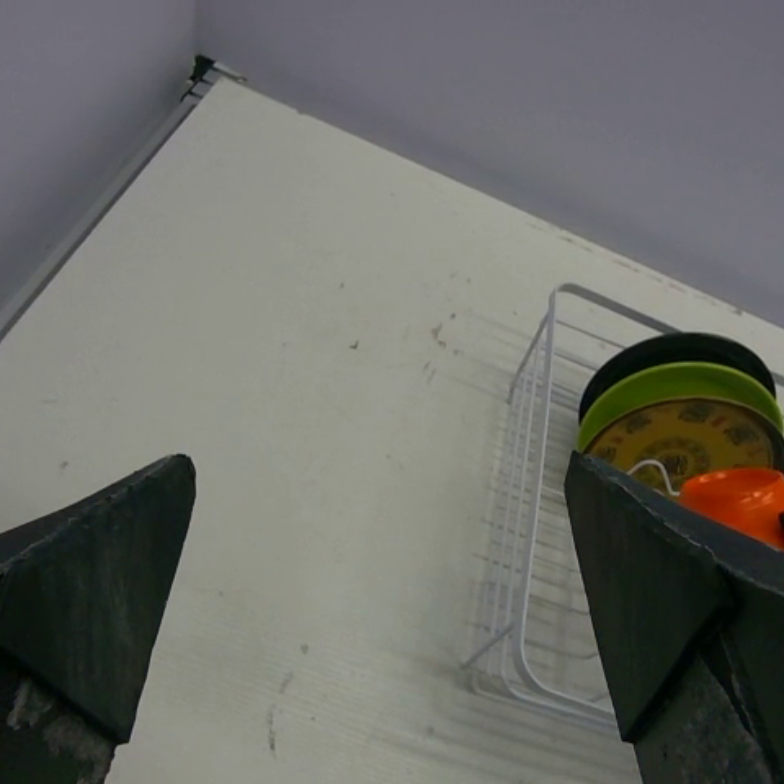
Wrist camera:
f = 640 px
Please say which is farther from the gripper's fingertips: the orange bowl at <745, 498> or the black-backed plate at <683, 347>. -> black-backed plate
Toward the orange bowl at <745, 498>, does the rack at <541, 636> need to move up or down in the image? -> up
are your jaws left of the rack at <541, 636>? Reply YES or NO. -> YES
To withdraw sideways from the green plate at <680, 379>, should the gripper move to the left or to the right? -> left
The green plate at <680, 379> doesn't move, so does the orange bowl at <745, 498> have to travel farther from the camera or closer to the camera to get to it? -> farther
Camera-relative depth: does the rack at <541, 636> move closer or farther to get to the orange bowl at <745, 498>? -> closer
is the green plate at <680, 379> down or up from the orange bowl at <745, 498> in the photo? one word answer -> up
